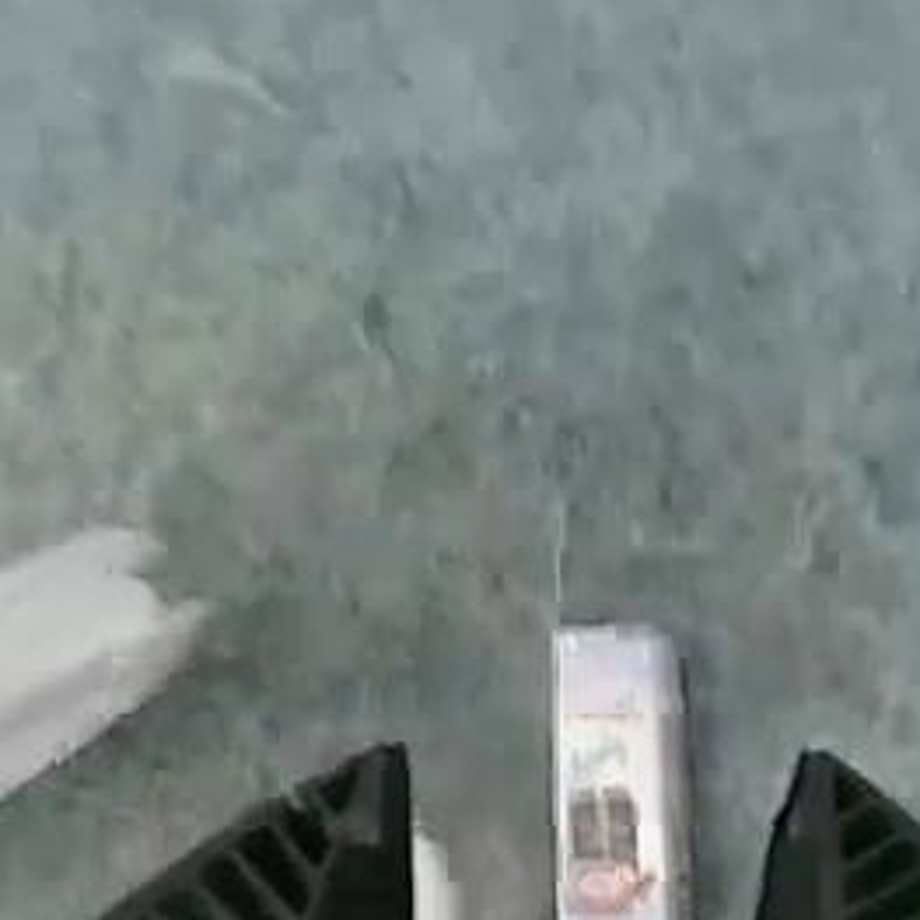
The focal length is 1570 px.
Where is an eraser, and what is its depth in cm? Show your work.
Location: (617, 676)
Opposite edges: (556, 844), (685, 841)
Span in pixels = sqrt((685 - 556)^2 + (844 - 841)^2) = 129 px
True span: about 1.9 cm
Depth = focal length * true span / span in pixels = 1570 * 1.9 / 129 = 23.1 cm
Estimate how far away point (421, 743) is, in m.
0.26
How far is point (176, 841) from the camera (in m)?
0.27
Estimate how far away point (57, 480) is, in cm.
29.7
